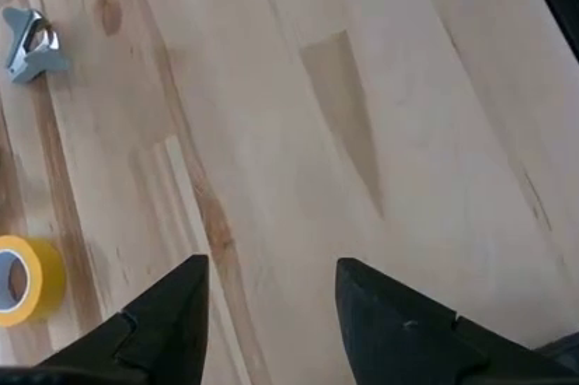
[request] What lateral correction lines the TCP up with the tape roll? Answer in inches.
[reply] 6.3 inches left
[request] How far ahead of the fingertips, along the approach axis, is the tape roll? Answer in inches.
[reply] 6.4 inches
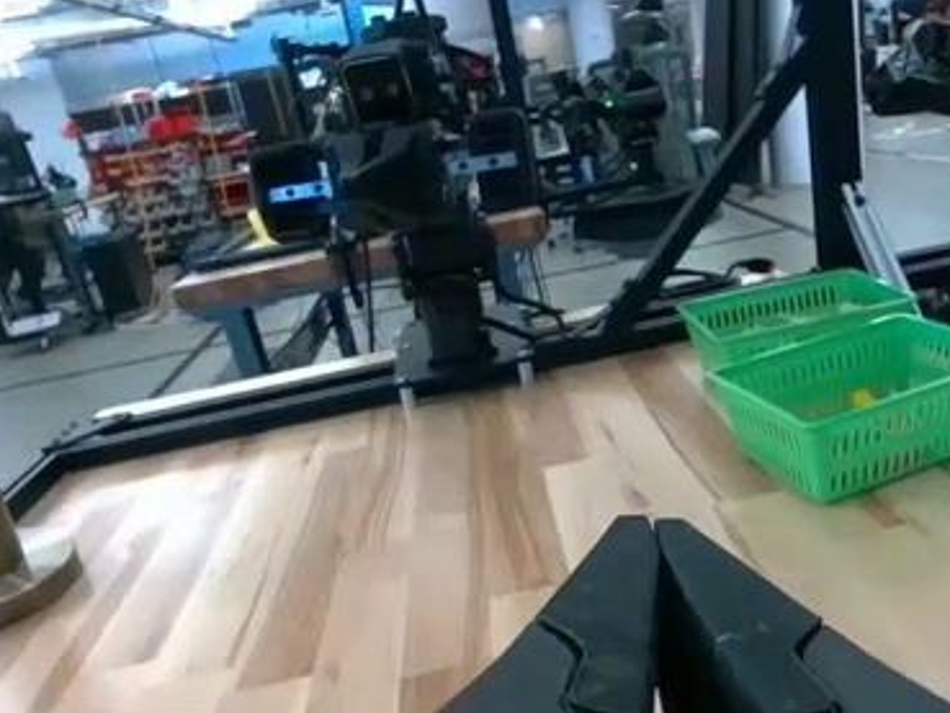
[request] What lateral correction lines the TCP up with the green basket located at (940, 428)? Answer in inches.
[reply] 7.6 inches right
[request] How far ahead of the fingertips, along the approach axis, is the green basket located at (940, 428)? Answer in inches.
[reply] 13.9 inches
